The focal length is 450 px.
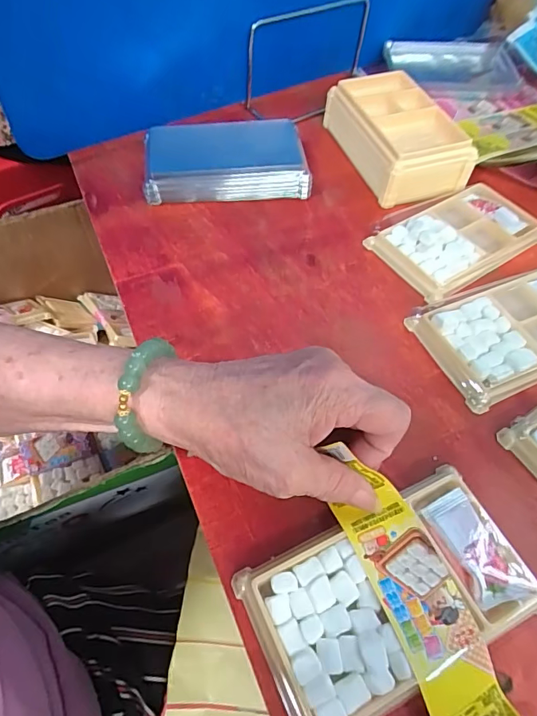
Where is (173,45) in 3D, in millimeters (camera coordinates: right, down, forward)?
(-80, -265, 383)

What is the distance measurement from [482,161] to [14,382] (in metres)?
0.42

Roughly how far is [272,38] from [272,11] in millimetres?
45

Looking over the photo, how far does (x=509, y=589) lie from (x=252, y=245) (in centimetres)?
28.1

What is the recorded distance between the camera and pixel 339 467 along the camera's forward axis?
227 mm

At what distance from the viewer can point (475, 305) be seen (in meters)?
0.32

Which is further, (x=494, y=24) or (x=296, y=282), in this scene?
(x=494, y=24)

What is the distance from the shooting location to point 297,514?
24.5cm

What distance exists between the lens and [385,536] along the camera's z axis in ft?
0.75

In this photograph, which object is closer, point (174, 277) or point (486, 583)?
point (486, 583)

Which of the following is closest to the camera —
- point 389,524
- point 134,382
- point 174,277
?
point 134,382

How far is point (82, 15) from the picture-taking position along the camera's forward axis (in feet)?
1.08

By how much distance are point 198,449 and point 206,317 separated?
0.427 feet

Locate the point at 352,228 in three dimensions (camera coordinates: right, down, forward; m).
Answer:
(0.071, -0.108, 0.379)

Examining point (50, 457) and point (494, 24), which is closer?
point (50, 457)

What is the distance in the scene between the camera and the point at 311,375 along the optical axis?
8.14 inches

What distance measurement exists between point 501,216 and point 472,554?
0.916ft

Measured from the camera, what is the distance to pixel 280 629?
0.21 m

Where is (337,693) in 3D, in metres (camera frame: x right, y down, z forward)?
(0.030, 0.144, 0.195)

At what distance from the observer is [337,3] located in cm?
44.5

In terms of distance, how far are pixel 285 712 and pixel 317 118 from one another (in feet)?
1.65

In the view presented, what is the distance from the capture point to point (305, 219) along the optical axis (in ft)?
1.25

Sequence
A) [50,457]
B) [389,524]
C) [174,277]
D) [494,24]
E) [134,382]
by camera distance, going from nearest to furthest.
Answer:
[134,382] < [389,524] < [174,277] < [50,457] < [494,24]
